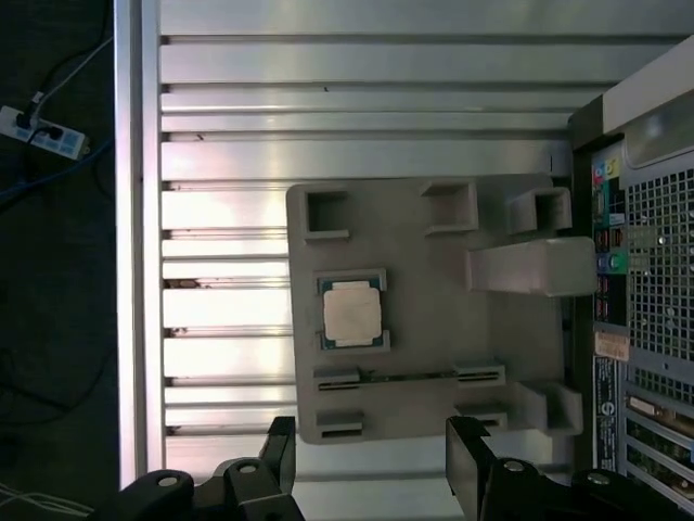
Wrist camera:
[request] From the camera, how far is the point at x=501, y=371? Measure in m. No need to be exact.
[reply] 0.32 metres
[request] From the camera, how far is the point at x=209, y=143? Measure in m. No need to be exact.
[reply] 0.35 metres
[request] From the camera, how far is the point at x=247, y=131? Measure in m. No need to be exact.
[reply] 0.35 metres
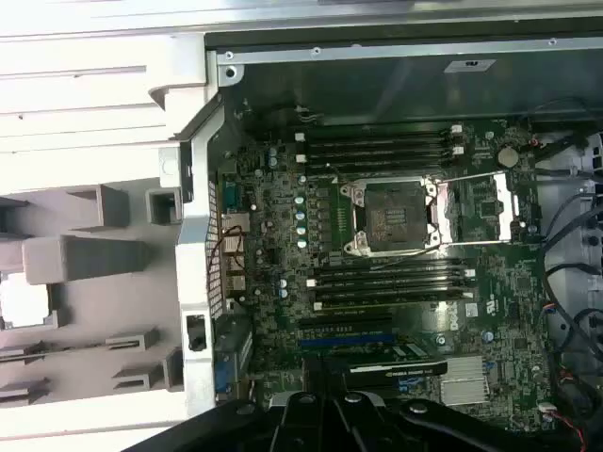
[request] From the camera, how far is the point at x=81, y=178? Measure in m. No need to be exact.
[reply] 0.37 metres
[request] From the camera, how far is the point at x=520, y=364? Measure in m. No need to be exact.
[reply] 0.36 metres
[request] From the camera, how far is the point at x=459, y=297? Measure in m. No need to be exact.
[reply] 0.35 metres
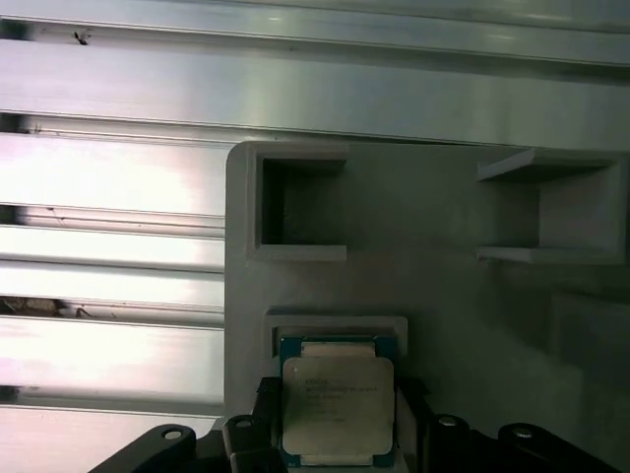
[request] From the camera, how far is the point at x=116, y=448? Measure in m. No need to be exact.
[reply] 0.17 metres
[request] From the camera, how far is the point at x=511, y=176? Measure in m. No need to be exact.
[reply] 0.15 metres
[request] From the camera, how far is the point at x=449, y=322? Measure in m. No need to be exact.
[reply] 0.17 metres
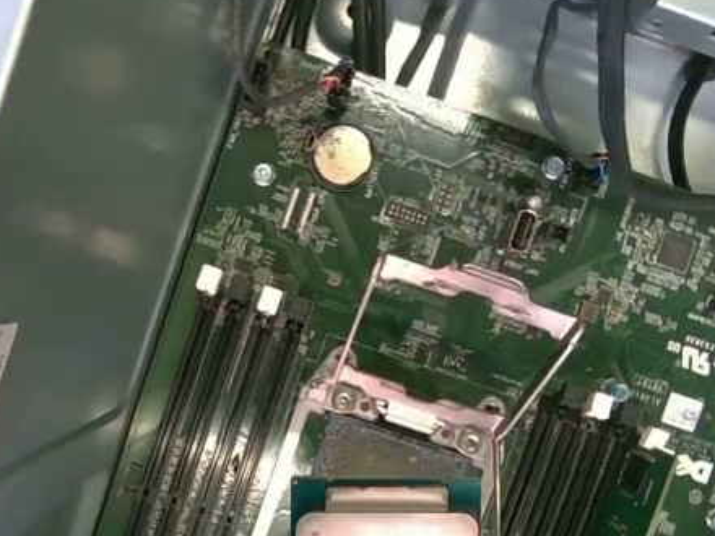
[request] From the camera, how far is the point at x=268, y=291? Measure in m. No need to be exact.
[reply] 0.21 metres
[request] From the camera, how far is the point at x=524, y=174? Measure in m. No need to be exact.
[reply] 0.23 metres
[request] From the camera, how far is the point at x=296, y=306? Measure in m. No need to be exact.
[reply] 0.21 metres
